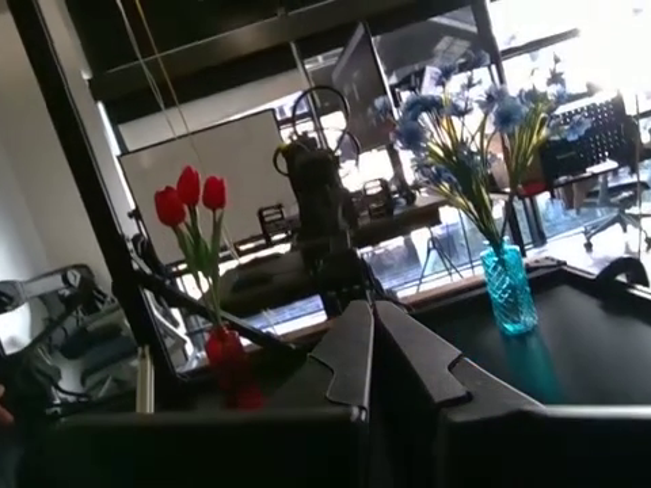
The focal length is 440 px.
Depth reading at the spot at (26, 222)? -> 343 cm
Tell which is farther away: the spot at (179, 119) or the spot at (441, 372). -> the spot at (179, 119)
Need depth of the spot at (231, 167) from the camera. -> 333 cm
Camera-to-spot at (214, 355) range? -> 63 cm
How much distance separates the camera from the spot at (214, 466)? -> 4 cm
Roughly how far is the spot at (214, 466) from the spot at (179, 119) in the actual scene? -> 382 cm
